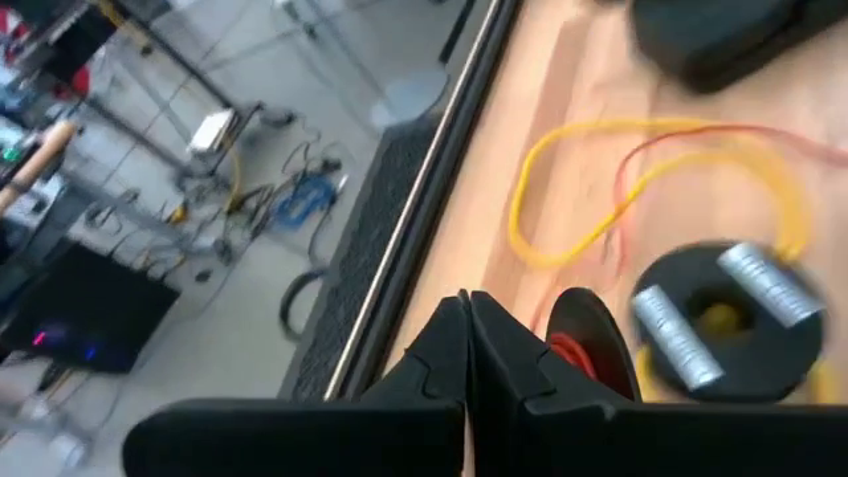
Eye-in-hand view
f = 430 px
grip width for the white label at pixel (693, 362): 0.6 inches.
line length the small black spool at pixel (746, 366) to the white label at pixel (693, 362): 0.7 inches.
